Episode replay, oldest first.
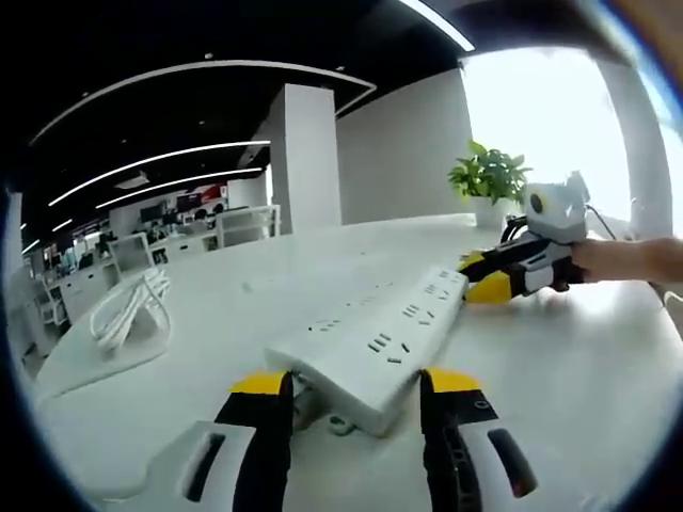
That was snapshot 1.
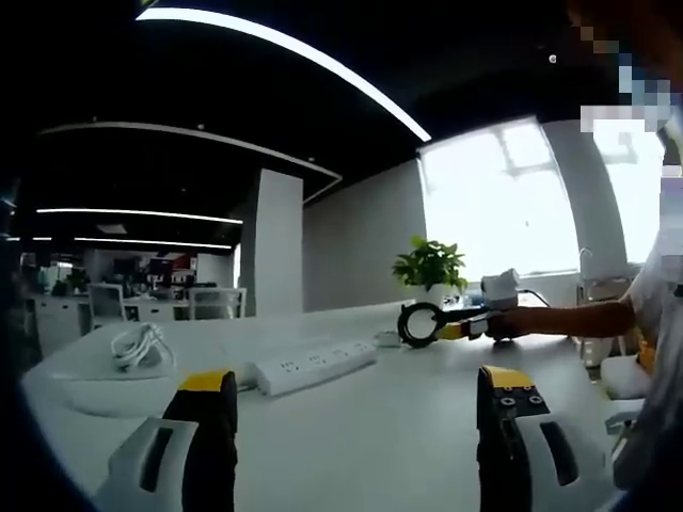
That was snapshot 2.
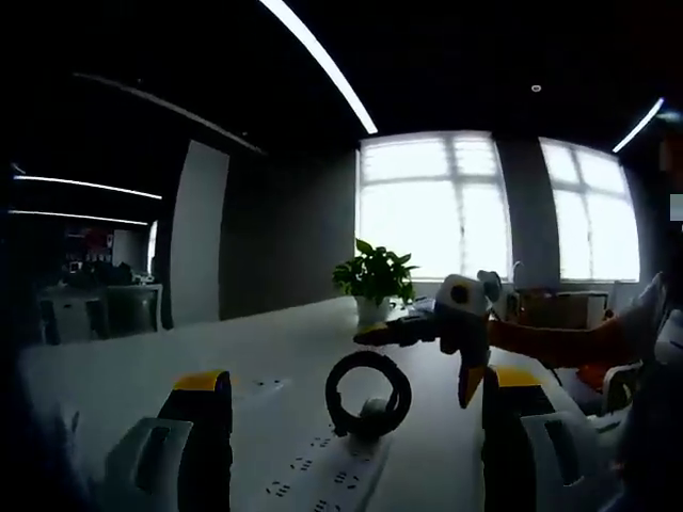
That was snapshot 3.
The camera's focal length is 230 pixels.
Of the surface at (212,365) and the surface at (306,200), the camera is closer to the surface at (212,365).
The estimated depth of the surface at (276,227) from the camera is 2.692 m.
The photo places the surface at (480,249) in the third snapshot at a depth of 2.089 m.
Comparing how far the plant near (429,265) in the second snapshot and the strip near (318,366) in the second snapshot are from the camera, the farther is the plant.
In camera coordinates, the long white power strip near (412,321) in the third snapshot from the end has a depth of 0.133 m.
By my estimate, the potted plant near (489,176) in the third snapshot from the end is 0.682 m from the camera.
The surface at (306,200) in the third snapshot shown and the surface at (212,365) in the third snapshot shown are 2.426 m apart.
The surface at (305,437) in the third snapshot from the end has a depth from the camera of 0.092 m.
